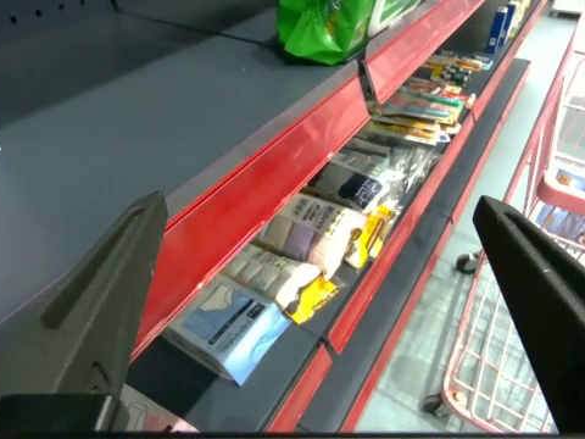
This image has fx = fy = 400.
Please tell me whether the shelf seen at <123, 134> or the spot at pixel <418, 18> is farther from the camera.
the spot at pixel <418, 18>
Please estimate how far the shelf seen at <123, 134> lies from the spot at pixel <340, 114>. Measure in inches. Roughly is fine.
6 inches
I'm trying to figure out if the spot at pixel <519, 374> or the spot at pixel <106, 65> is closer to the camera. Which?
the spot at pixel <106, 65>
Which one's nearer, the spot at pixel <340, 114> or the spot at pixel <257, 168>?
the spot at pixel <257, 168>
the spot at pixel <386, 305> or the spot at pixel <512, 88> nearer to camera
the spot at pixel <386, 305>
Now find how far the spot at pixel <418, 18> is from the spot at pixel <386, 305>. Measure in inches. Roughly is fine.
32 inches
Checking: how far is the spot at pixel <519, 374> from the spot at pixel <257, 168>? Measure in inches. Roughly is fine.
44 inches
